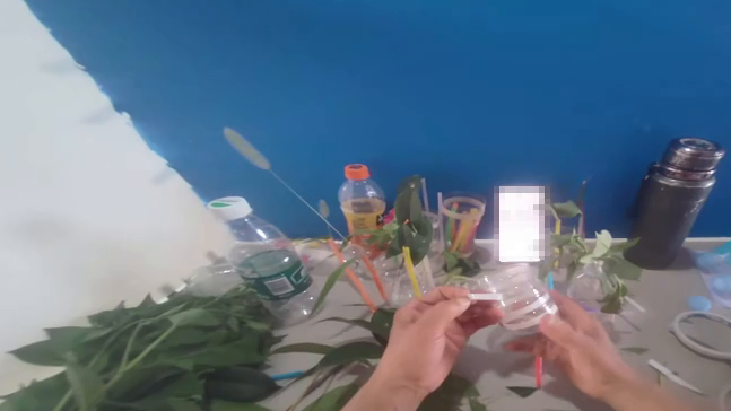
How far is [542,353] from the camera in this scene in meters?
0.338

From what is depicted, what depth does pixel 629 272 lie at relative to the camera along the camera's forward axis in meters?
0.455

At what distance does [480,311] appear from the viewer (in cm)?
32.5

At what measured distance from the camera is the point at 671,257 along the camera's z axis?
0.437m

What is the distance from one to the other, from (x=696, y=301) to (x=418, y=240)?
1.328ft

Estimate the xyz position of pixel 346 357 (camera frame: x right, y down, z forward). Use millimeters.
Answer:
(-23, 235, 438)

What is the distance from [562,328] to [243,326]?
1.285 ft

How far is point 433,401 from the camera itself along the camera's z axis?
14.07 inches

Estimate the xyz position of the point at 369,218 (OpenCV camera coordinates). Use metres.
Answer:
(0.007, 0.027, 0.585)

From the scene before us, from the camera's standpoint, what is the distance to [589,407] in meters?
0.293

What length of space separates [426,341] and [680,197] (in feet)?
1.324

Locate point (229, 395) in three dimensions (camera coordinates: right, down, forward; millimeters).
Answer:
(-132, 260, 425)

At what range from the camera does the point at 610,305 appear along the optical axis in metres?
0.324

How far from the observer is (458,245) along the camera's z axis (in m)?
0.562

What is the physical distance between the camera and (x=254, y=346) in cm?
47.1
